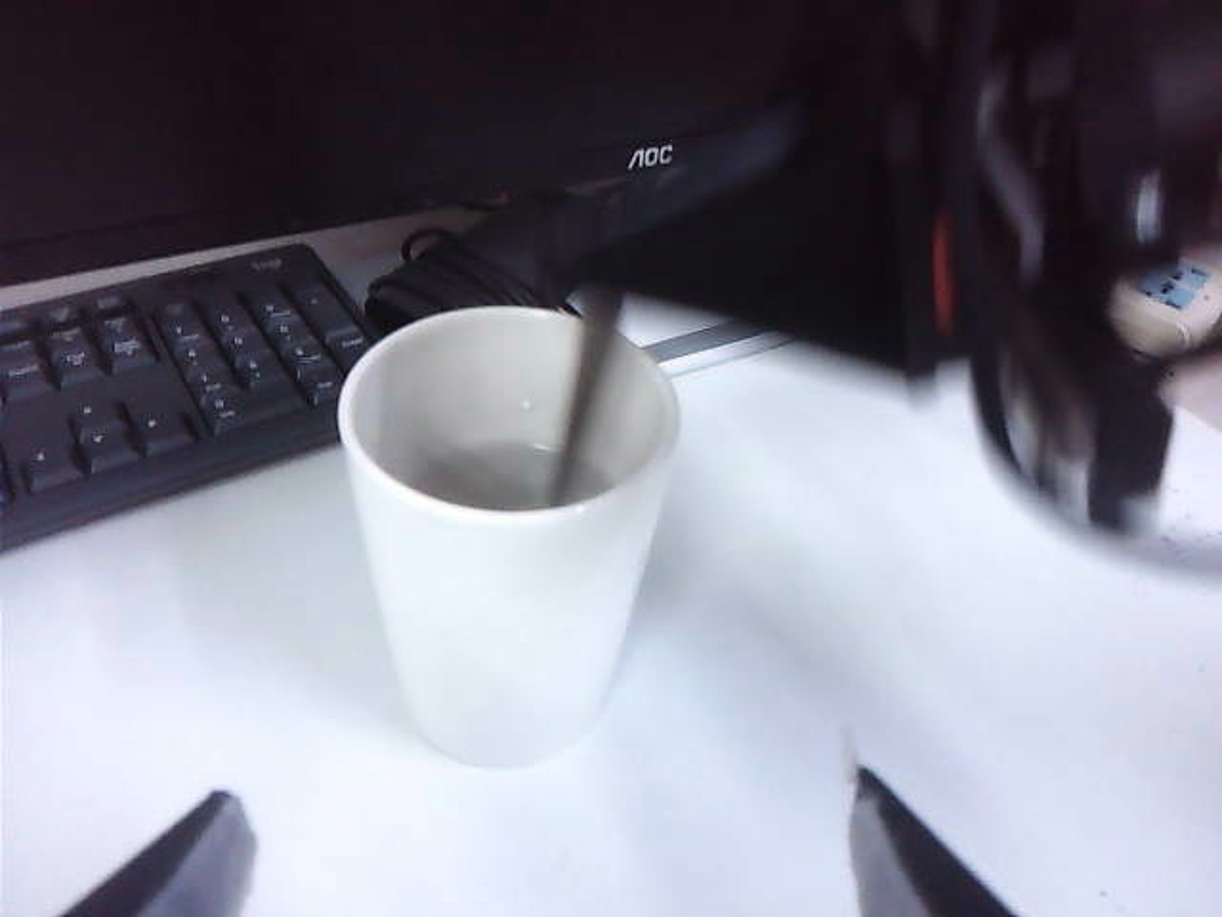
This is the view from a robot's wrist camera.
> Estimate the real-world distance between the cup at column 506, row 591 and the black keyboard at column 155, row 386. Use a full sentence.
Measured point to point, the cup at column 506, row 591 and the black keyboard at column 155, row 386 are 21 centimeters apart.
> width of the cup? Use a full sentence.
To grasp the cup, the gripper must open about 7 centimeters.
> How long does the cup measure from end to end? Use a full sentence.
Judging from the image, the cup is about 13 centimeters long.
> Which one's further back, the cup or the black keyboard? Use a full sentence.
Between the cup and the black keyboard, the one lying at greater depth is the black keyboard.
